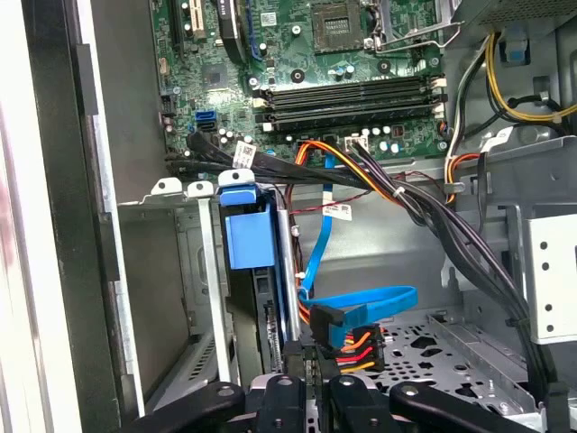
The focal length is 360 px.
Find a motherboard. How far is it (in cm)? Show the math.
Location: (271, 74)
Edge pixels: (159, 80), (443, 80)
Span in the image = 443 − 159 = 284 px
Real span ≈ 23.9 cm
Distance from the camera = focal length × real span / span in the image = 360 × 23.9 / 284 = 30.3 cm
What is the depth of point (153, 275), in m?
0.256
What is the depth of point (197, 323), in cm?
32.6
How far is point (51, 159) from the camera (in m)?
0.156
